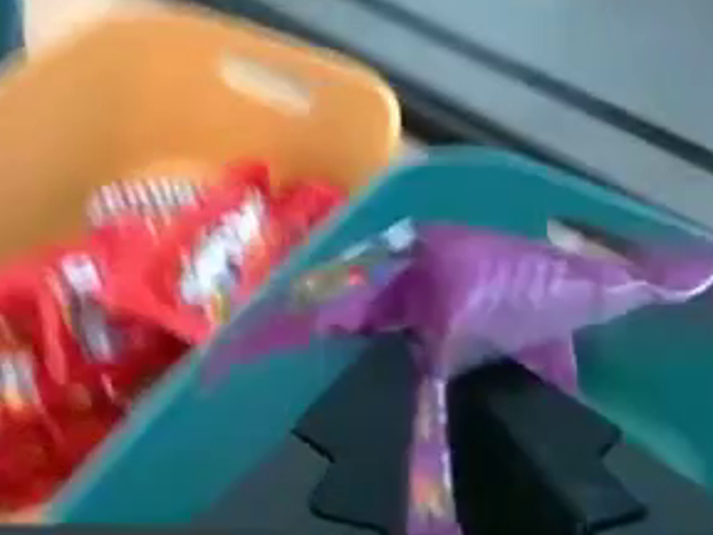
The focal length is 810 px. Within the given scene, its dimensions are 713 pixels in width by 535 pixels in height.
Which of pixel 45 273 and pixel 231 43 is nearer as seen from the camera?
pixel 45 273

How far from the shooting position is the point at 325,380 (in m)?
0.26

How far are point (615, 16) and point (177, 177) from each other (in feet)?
6.41

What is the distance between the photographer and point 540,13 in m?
2.08

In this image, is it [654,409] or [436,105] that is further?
[436,105]

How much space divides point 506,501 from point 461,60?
1939 mm

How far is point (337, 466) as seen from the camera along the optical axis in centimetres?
6.9

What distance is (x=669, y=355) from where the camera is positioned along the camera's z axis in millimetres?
256

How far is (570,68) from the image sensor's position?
1902 mm

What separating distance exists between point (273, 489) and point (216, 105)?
0.955 feet

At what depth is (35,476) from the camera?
0.833 feet

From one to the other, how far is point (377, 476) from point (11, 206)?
287mm

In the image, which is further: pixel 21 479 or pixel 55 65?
pixel 55 65

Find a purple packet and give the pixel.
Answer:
(511,305)

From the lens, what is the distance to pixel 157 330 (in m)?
0.26

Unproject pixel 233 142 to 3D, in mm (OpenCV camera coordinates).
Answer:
(-53, -54, 344)

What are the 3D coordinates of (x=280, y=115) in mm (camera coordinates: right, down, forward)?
(-30, -61, 322)

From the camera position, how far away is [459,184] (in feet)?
0.86
